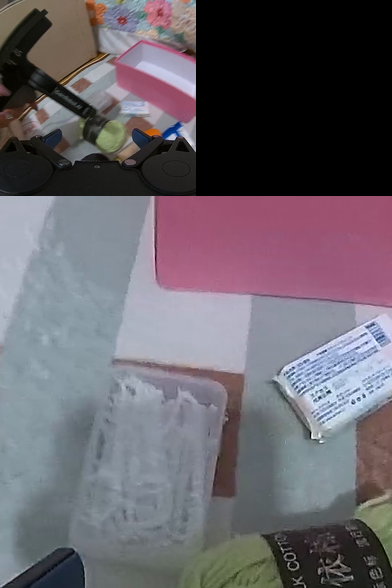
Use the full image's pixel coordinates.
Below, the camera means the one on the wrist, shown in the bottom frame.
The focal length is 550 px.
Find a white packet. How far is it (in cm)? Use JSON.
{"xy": [352, 379], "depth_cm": 27.1}
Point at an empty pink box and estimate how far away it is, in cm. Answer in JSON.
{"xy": [384, 216], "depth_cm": 23.8}
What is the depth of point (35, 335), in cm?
27.7
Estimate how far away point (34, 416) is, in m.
0.262
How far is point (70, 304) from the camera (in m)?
0.287
